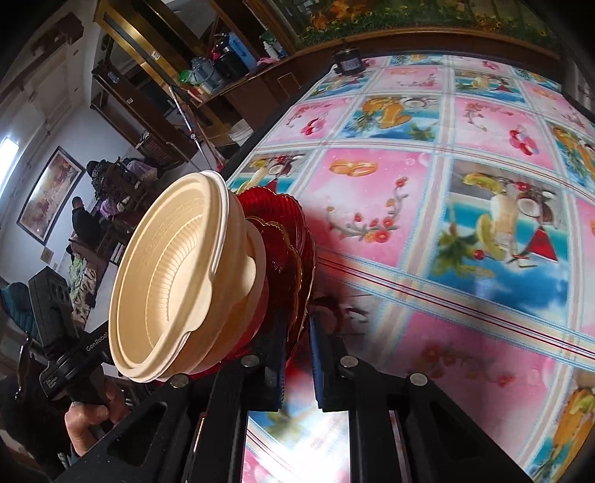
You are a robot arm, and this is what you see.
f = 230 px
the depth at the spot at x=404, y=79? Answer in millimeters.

270 mm

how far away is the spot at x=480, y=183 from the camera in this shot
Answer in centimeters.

14.0 cm

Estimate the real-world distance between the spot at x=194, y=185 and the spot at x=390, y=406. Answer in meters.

0.163 m

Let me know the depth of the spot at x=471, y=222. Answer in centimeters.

13.3 cm

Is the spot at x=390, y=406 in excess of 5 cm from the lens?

yes

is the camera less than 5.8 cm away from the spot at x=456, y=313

no

